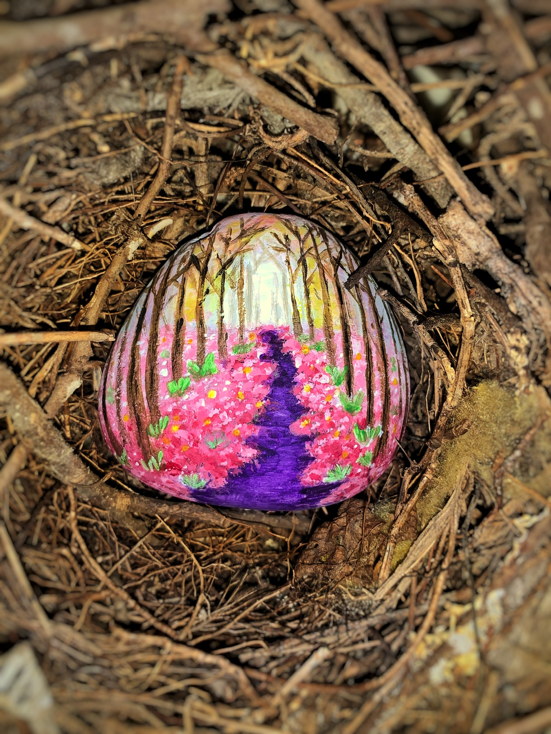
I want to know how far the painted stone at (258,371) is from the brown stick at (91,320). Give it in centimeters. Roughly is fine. 4
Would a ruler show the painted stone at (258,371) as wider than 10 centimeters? No
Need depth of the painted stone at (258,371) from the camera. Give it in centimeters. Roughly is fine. 14
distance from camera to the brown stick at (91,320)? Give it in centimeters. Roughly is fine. 16
